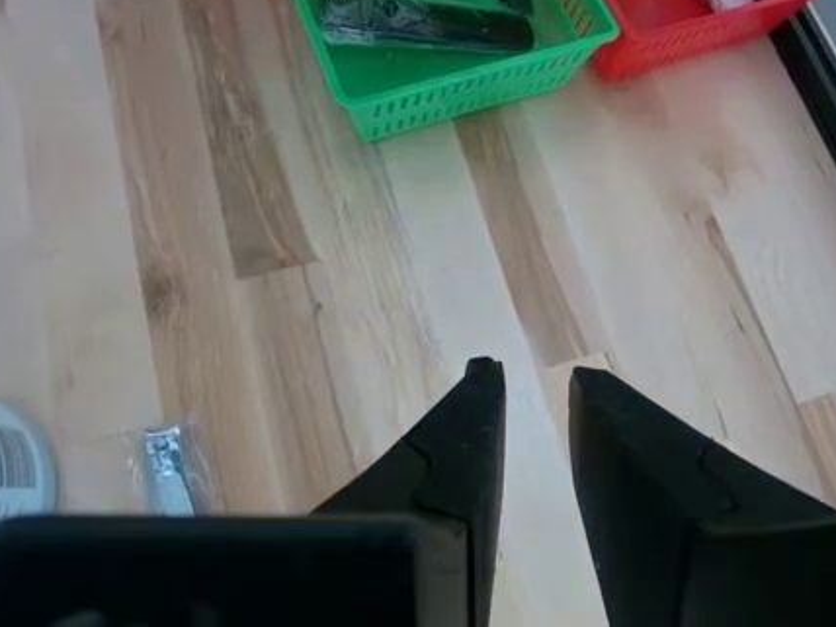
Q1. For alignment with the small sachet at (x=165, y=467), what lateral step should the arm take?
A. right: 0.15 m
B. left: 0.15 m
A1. B. left: 0.15 m

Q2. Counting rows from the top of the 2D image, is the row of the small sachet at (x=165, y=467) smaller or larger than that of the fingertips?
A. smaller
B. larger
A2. B. larger

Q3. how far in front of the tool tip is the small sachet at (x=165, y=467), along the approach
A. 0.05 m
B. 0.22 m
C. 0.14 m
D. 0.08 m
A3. C. 0.14 m

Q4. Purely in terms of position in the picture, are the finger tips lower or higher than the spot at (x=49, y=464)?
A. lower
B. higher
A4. B. higher

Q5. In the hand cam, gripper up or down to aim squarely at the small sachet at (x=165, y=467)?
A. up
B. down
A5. B. down

